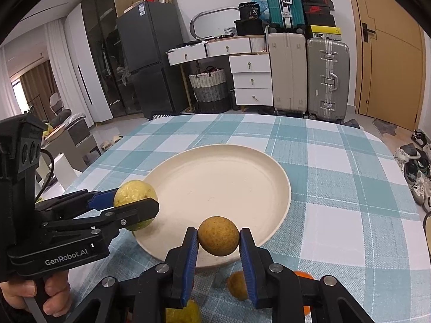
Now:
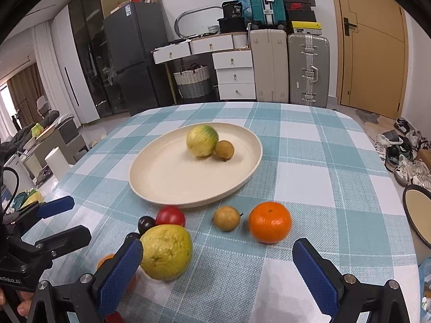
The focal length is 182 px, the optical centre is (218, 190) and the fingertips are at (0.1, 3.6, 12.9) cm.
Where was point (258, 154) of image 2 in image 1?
[286, 196]
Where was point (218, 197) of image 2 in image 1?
[236, 258]
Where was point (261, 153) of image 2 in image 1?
[289, 194]
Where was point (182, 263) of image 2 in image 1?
out of view
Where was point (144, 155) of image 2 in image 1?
[153, 178]
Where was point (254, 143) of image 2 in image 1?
[280, 178]
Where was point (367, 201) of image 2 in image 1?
[397, 256]
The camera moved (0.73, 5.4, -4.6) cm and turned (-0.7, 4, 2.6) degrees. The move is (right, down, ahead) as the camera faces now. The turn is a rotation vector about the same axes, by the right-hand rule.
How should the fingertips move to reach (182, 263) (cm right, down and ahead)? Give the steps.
In image 1: out of view, so can't triangulate
Depth ≈ 14.9 cm
Right of the camera ≈ -3.1 cm
Down from the camera ≈ 6.4 cm
From the fingertips = (right, down, depth) - fingertips = (-3.1, 6.4, 14.9) - (0.1, 3.6, 12.9) = (-3.2, 2.8, 2.0) cm
Between the fingers? no
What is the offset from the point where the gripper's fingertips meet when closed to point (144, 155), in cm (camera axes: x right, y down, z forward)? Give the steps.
In image 1: (153, 178)
Lens distortion: too large to triangulate
Depth ≈ 30.3 cm
Right of the camera ≈ -13.2 cm
Down from the camera ≈ -6.2 cm
From the fingertips = (right, down, depth) - fingertips = (-13.2, -6.2, 30.3) - (0.1, 3.6, 12.9) = (-13.3, -9.8, 17.4) cm
Between the fingers? no
